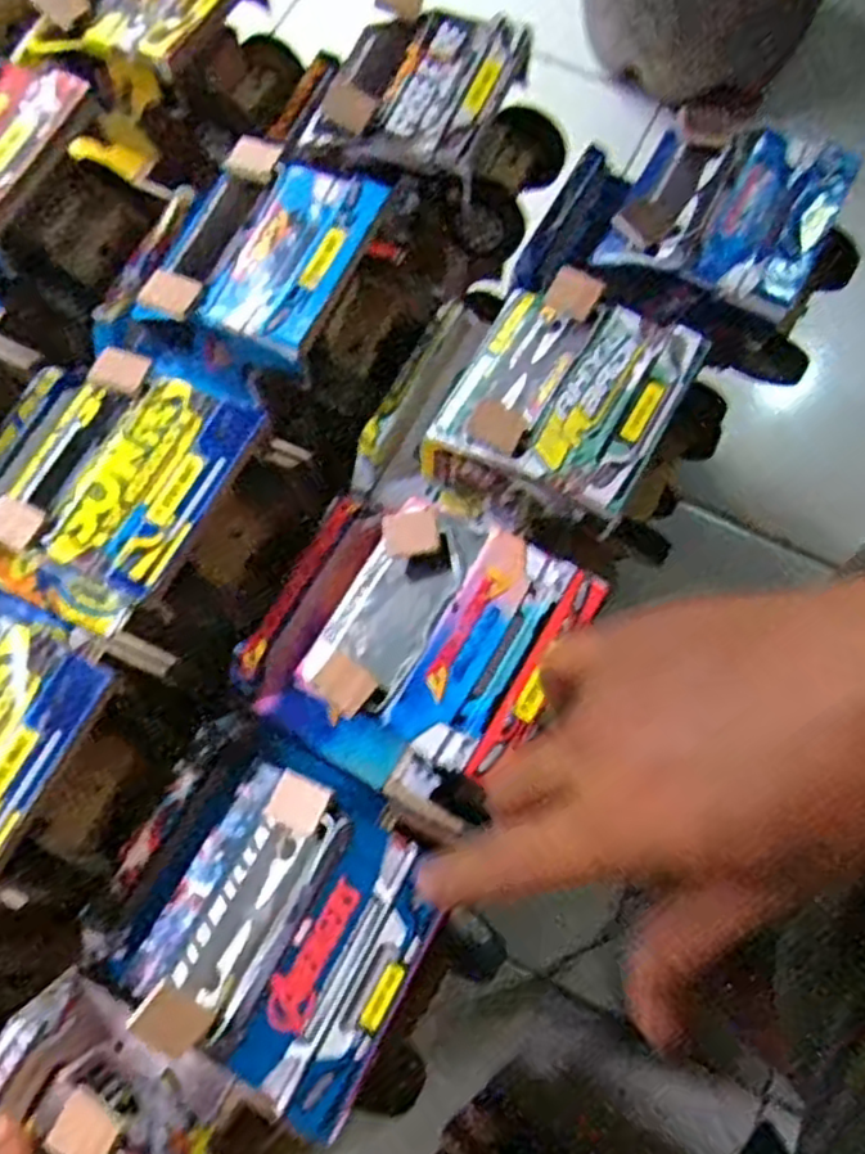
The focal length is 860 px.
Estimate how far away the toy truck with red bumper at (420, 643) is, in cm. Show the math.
Edges: (558, 556), (407, 825)
Real size ≈ 14.6 cm
Apparent size = √((558 − 407)² + (825 − 556)²) = 308 px
Depth = focal length × real size ÷ apparent size = 860 × 14.6 ÷ 308 = 40.8 cm
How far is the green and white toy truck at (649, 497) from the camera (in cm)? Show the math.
Edges: (403, 365), (704, 458)
Real size ≈ 16.2 cm
Apparent size = √((704 − 403)² + (458 − 365)²) = 315 px
Depth = focal length × real size ÷ apparent size = 860 × 16.2 ÷ 315 = 44.2 cm
